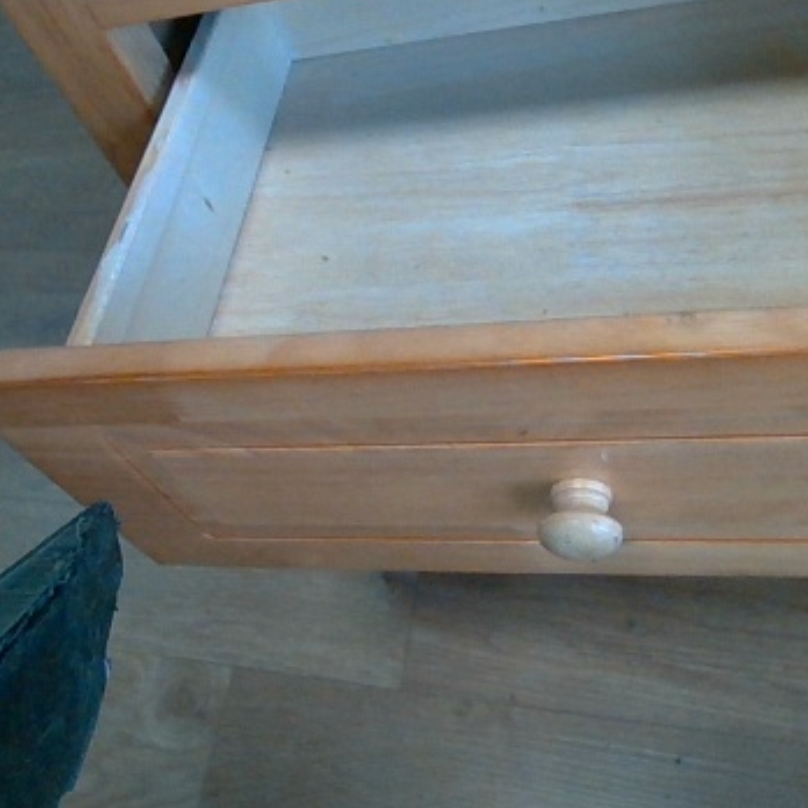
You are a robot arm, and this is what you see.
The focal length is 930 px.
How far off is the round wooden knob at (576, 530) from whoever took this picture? 10 inches
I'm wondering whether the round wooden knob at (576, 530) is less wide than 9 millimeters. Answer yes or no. no
